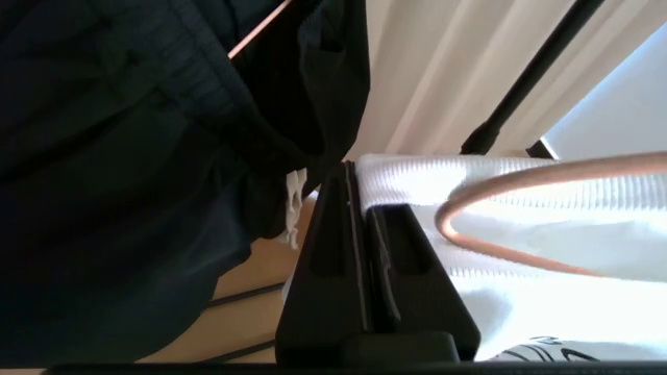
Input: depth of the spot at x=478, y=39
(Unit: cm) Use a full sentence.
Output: The spot at x=478, y=39 appears at a camera distance of 83.0 centimeters.
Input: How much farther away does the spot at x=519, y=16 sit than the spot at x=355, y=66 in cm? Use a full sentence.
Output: Along the optical axis, the spot at x=519, y=16 is offset behind the spot at x=355, y=66 by 36.8 centimeters.
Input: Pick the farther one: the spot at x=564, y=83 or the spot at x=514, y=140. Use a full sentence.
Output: When the spot at x=564, y=83 and the spot at x=514, y=140 are compared by camera distance, the farther is the spot at x=514, y=140.
